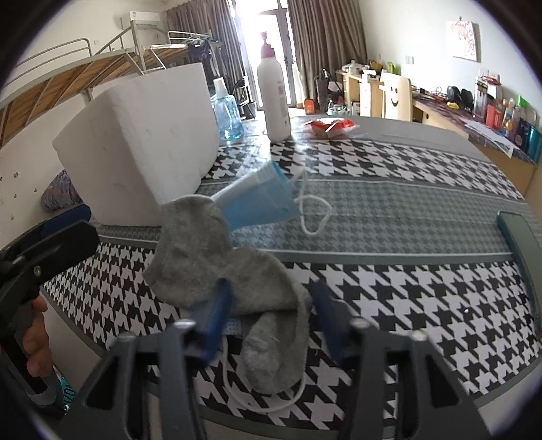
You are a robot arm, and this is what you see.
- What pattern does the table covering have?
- It has dark stripes alternating with bands of small checks.
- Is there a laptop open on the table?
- No, there is no laptop on the table.
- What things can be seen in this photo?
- In view are a grey cloth item, a blue item with white loops, a white bottle, a bottle of blue liquid, a red packet, a large white container, a wire rack, curtains and a chair.
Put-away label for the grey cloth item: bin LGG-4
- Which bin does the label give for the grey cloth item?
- The label gives bin LGG-4.
- The white pump bottle located at <273, 98> closer than 150 millimetres to the lens? (Y/N)
- N.
